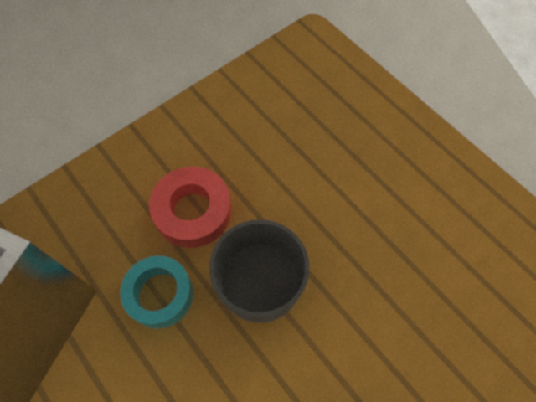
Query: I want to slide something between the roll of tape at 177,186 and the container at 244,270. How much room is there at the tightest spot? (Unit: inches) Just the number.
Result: 0.6
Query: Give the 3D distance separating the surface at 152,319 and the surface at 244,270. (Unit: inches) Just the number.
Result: 3.0
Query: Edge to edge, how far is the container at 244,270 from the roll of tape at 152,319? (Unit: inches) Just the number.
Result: 0.7
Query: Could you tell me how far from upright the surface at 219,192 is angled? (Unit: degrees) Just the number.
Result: 90
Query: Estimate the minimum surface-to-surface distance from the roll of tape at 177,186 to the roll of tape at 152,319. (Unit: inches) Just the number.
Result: 0.6
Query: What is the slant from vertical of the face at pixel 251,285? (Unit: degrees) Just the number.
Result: 90
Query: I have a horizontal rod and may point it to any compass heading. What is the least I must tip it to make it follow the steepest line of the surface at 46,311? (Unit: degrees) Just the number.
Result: 90
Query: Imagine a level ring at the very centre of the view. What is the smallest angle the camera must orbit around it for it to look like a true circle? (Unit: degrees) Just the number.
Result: 25
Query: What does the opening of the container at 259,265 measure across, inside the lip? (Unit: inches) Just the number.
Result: 2.5
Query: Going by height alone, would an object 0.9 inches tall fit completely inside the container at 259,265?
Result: yes
